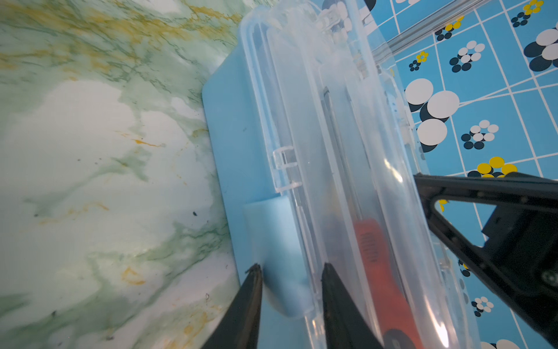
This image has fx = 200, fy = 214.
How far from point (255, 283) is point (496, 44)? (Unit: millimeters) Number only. 788
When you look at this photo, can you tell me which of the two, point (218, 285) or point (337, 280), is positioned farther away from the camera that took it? point (218, 285)
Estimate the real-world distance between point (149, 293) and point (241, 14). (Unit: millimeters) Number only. 263
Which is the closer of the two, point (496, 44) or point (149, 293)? point (149, 293)
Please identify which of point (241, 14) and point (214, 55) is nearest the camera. point (214, 55)
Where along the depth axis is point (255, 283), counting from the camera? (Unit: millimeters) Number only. 78
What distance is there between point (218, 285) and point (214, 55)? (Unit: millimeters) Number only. 183
